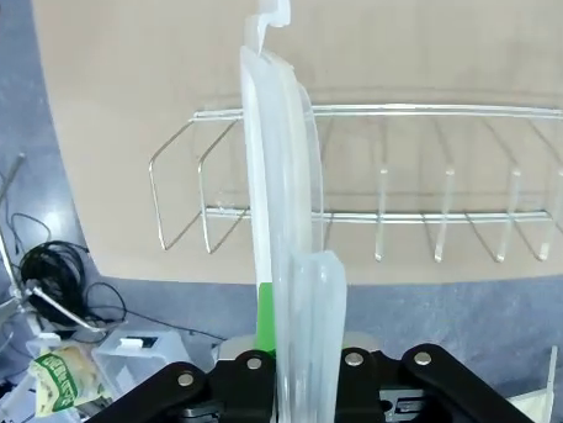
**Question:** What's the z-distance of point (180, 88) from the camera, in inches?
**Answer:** 13.7

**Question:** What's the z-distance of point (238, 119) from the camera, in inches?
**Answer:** 13.7

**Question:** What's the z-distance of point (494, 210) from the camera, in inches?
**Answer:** 13.7

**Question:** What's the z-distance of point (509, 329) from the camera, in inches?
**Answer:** 54.9

